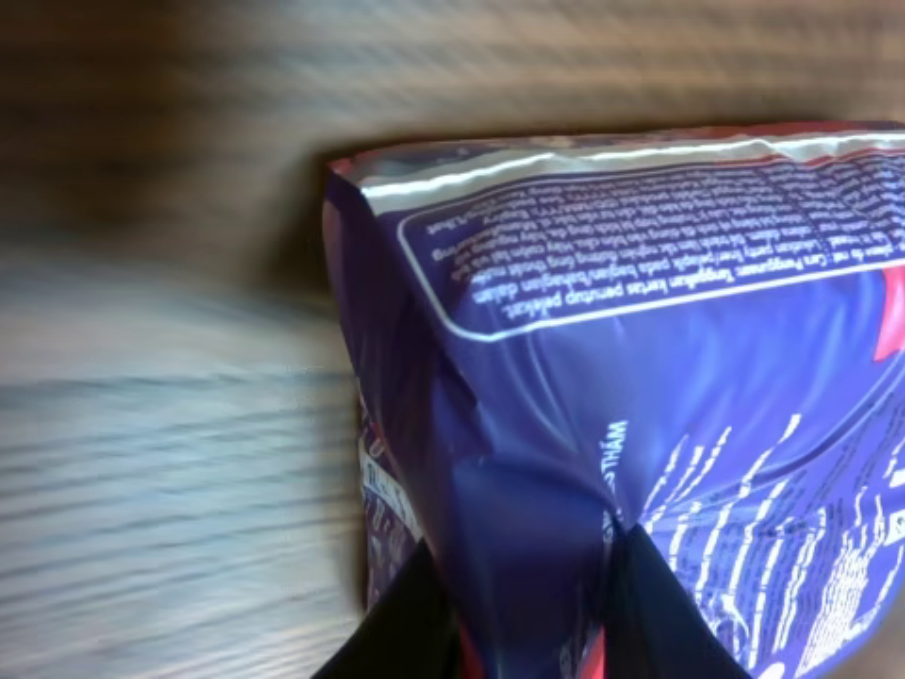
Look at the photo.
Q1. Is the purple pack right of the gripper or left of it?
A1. Right.

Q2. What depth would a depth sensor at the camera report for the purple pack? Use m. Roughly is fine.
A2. 0.08 metres.

